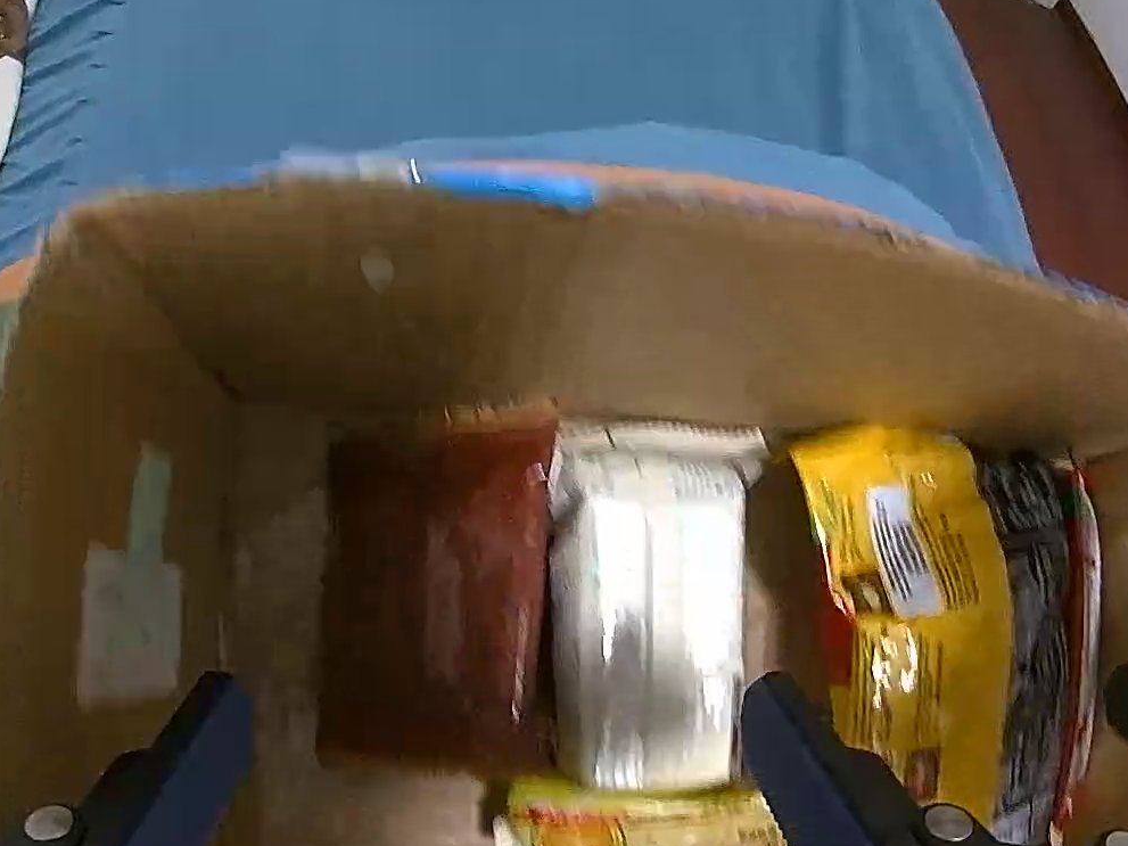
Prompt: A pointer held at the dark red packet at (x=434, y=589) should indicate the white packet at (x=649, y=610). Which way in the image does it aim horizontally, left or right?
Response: right

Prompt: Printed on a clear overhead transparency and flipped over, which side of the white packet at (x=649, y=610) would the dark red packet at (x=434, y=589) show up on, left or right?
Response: right

